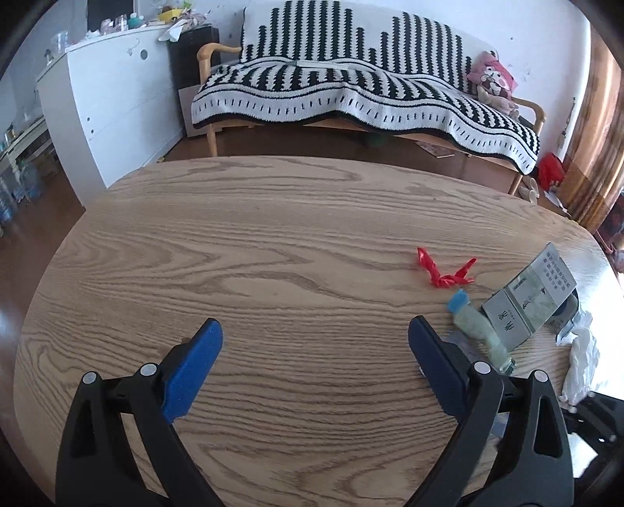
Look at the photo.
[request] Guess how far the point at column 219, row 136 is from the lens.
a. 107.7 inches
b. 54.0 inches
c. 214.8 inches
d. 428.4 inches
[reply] b
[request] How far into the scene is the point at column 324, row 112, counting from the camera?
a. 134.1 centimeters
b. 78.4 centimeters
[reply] b
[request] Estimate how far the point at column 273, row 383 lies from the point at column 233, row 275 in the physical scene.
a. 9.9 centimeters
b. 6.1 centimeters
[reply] a
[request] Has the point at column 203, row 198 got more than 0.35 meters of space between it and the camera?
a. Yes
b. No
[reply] b
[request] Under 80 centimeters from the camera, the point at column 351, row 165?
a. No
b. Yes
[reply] b
